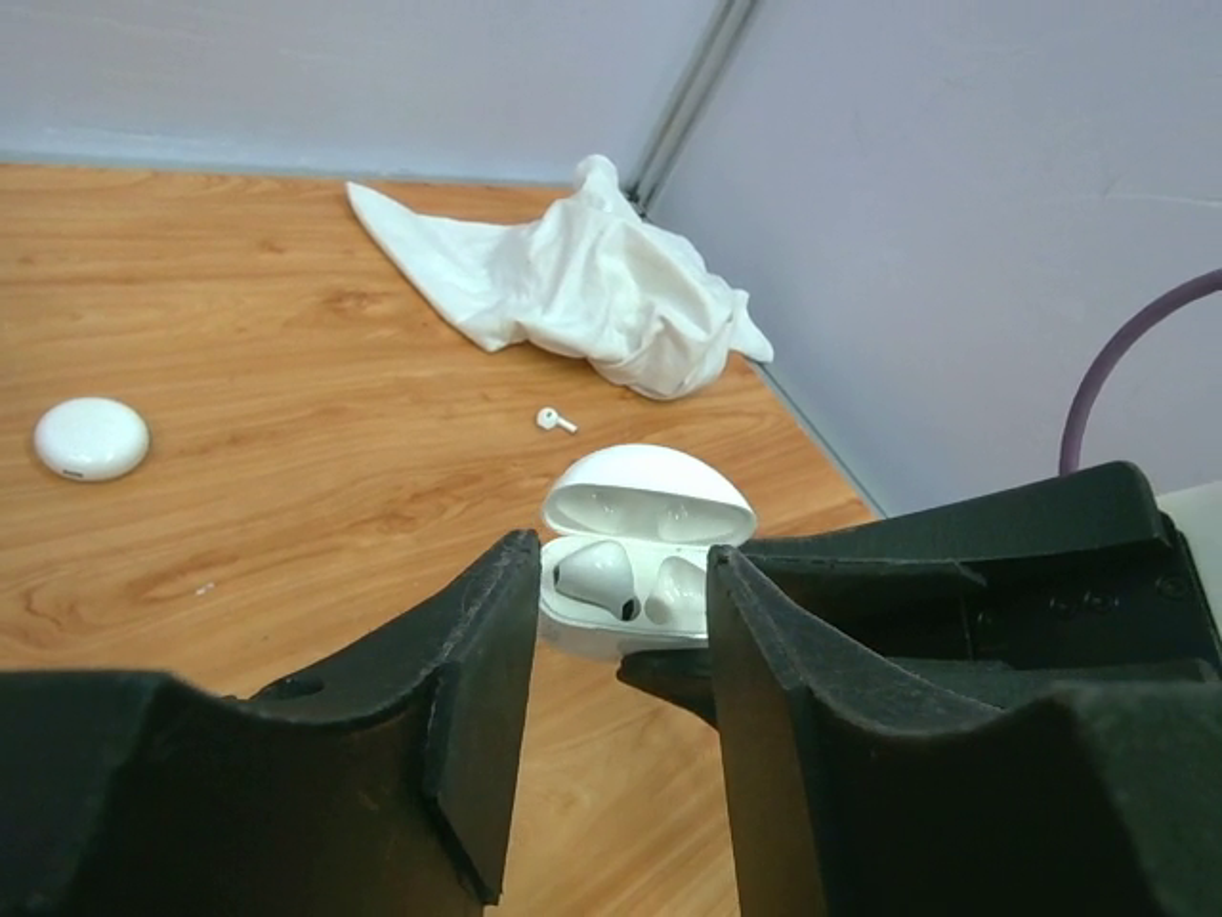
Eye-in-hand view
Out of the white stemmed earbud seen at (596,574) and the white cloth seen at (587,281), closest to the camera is the white stemmed earbud.
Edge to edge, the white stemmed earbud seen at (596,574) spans 0.6 inches.
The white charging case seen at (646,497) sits 6.0 inches from the camera.
